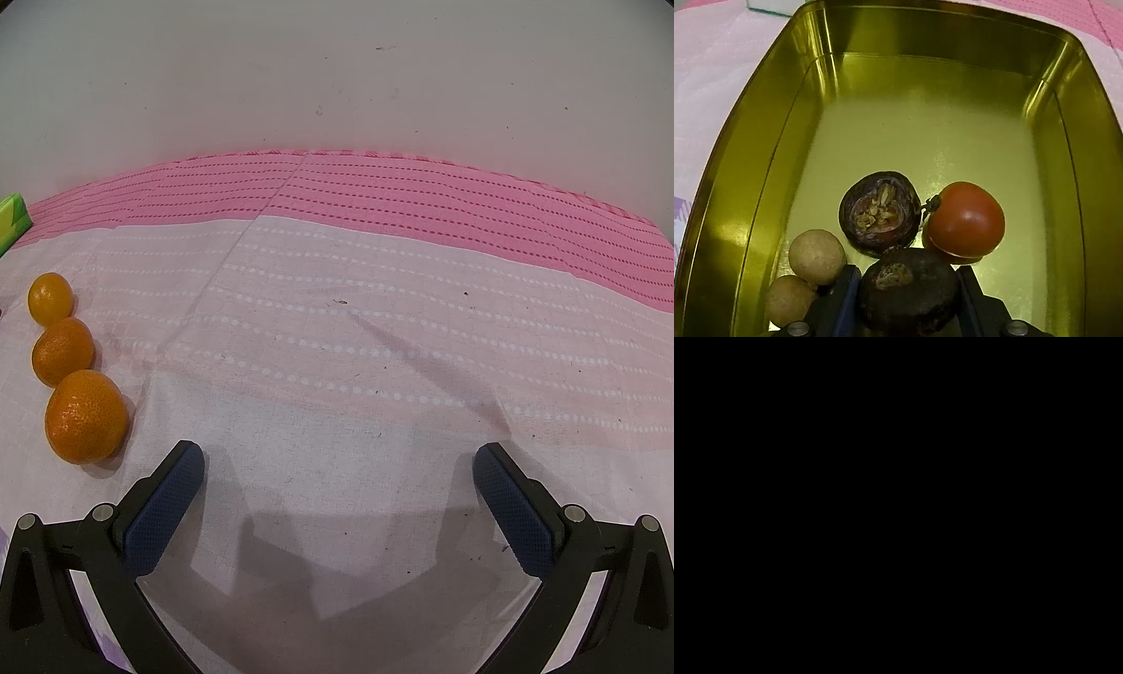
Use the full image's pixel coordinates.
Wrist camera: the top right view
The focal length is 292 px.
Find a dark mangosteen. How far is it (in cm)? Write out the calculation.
Position in the image: (906, 291)
Opposite edges: (859, 294), (959, 290)
Apparent size = sqrt((959 - 859)**2 + (294 - 290)**2) = 100 px
Actual size ~ 3.7 cm
Depth = focal length * actual size / apparent size = 292 * 3.7 / 100 = 10.8 cm
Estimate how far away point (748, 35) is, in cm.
20.2
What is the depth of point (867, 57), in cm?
18.2
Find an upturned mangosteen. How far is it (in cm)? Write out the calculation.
Position in the image: (880, 212)
Opposite edges: (841, 228), (918, 199)
Apparent size = sqrt((918 - 841)**2 + (228 - 199)**2) = 82 px
Actual size ~ 3.5 cm
Depth = focal length * actual size / apparent size = 292 * 3.5 / 82 = 12.5 cm
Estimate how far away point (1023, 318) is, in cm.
12.1
